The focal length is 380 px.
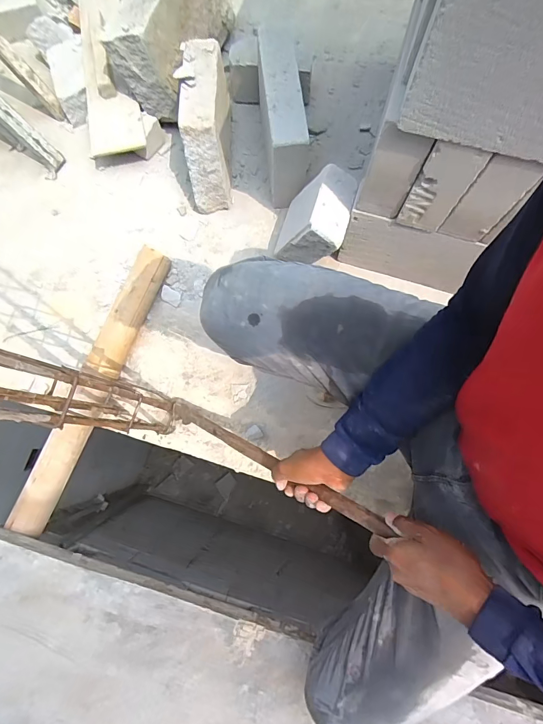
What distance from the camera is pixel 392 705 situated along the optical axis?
48.4 centimetres

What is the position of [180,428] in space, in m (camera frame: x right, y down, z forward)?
(-0.193, 0.141, 0.807)

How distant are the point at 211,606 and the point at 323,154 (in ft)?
3.301

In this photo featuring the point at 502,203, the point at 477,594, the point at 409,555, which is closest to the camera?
the point at 477,594

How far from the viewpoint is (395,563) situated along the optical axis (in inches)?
17.10

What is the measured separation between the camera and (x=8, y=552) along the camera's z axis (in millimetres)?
651

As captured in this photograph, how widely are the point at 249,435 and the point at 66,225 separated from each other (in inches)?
26.14

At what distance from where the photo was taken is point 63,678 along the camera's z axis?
24.05 inches

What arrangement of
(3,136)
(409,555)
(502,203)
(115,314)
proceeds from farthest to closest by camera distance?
(3,136), (115,314), (502,203), (409,555)

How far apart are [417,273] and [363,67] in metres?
0.602

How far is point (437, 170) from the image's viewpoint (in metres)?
0.555

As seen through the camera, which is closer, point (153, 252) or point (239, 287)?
point (239, 287)

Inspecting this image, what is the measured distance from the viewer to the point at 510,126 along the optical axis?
45.4 cm

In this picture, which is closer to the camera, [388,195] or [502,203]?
[502,203]

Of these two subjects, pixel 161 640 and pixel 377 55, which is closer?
pixel 161 640

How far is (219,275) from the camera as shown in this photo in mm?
457

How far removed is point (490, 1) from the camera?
1.149 feet

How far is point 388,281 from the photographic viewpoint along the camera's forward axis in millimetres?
888

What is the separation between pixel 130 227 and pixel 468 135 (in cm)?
73.0

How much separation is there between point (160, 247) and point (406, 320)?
65.5 centimetres

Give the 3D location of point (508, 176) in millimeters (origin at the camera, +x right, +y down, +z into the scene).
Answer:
(329, -258, 528)

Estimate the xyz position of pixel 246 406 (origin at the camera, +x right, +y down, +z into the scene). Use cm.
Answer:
(-5.3, 9.6, 81.3)

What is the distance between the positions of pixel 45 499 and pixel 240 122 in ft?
3.154
